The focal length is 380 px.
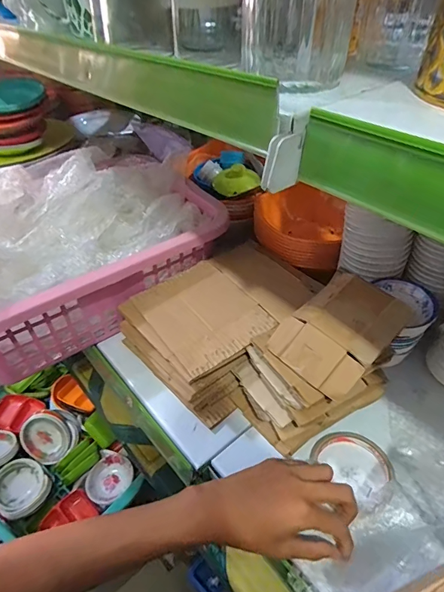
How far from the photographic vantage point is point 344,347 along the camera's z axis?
382 mm

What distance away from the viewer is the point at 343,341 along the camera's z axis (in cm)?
38.5

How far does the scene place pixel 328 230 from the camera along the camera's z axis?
0.68 m

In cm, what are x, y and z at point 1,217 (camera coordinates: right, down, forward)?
(-30.1, -10.7, 52.0)

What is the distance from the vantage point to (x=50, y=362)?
0.53m

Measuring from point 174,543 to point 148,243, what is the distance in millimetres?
350

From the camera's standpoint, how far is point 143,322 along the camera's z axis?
484mm

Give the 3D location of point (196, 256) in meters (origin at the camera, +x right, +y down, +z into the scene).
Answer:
(-0.039, -0.060, 0.582)

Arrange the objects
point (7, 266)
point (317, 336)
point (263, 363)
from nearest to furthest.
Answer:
1. point (317, 336)
2. point (263, 363)
3. point (7, 266)

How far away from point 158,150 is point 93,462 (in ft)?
2.17

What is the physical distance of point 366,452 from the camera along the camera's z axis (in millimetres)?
437

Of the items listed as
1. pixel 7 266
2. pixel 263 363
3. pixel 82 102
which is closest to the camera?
pixel 263 363

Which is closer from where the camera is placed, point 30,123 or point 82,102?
point 30,123

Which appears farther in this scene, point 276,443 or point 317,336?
point 276,443

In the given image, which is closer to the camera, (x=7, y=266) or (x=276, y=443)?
(x=276, y=443)

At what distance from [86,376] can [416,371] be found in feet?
1.77

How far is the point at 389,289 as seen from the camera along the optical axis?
19.87 inches

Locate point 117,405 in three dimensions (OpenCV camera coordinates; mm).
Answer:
(-174, 182, 635)

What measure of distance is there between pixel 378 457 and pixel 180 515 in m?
0.23

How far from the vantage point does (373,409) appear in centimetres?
47.9

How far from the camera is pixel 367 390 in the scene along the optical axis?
44.2 centimetres

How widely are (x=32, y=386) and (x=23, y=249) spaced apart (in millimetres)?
482

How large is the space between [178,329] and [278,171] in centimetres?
26.8
